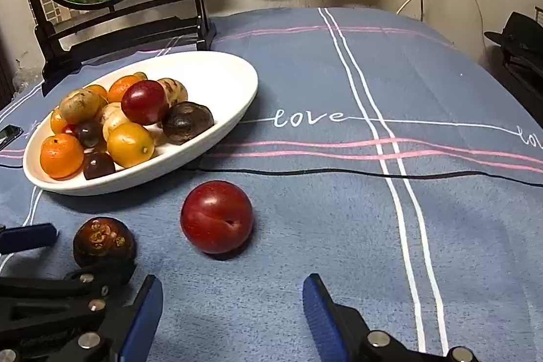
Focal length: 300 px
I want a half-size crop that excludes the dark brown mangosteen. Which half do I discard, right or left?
left
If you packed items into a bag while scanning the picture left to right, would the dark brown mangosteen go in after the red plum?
no
